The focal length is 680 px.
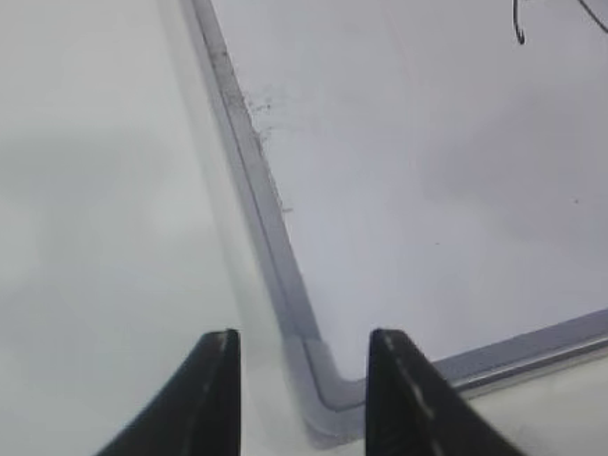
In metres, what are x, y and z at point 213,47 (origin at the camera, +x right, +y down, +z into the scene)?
(-0.055, -0.110, 0.413)

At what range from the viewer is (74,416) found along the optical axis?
312mm

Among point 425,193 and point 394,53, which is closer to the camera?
point 425,193

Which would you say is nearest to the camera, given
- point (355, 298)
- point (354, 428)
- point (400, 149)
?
point (354, 428)

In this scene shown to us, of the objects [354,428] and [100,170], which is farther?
[100,170]

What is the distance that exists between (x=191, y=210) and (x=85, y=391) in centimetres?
10.3

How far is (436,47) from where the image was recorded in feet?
1.312

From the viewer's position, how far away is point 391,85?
38.9 cm

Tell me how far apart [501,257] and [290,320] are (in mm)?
106

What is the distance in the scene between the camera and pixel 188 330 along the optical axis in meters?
0.328

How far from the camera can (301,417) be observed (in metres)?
0.306

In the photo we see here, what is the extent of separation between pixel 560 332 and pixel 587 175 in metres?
0.088

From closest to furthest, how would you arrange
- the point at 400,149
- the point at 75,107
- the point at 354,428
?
the point at 354,428
the point at 400,149
the point at 75,107

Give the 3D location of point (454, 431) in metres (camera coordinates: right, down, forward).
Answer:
(0.018, 0.025, 0.086)

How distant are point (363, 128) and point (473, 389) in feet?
0.489

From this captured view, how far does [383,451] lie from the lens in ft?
0.344

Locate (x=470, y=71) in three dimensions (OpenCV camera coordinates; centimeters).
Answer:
(9.5, -8.9, 39.0)

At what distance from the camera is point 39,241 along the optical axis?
35.6 cm

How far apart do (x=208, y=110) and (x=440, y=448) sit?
33.1 centimetres

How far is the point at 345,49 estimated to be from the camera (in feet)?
1.325

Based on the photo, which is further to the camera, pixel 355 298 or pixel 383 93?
pixel 383 93

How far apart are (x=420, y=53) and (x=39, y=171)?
22.7cm

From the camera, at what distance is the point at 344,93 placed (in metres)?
0.388
